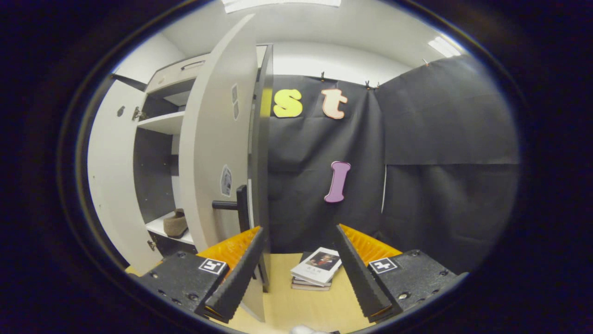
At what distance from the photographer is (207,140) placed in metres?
0.121

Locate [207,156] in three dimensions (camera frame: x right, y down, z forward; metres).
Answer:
(-0.086, -0.015, 0.124)

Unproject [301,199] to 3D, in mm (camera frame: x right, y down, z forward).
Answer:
(32, 213, 944)

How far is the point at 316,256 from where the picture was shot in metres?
0.623

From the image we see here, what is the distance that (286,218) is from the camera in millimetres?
925

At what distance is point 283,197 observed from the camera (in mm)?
927

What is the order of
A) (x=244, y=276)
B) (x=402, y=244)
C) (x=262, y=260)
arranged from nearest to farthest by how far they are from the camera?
(x=244, y=276) < (x=262, y=260) < (x=402, y=244)

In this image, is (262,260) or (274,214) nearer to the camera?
(262,260)

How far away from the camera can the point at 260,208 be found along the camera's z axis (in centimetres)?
38.4

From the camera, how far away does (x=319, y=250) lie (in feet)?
2.229

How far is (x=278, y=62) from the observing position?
3.017 feet

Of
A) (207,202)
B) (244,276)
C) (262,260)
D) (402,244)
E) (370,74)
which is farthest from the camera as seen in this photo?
(370,74)

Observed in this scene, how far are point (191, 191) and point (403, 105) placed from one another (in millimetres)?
1069

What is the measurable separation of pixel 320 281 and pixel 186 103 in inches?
43.59

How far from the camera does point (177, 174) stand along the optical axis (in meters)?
0.565

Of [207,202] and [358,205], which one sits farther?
[358,205]

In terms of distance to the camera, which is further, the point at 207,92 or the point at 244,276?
the point at 207,92

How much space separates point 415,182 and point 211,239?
0.926m

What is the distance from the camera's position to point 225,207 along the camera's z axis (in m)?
0.132

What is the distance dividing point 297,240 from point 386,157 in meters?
0.899

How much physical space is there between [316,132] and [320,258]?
0.844 meters

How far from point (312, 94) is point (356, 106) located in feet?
1.107

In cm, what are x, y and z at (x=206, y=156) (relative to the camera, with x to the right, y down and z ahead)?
(-8.5, -1.5, 12.2)
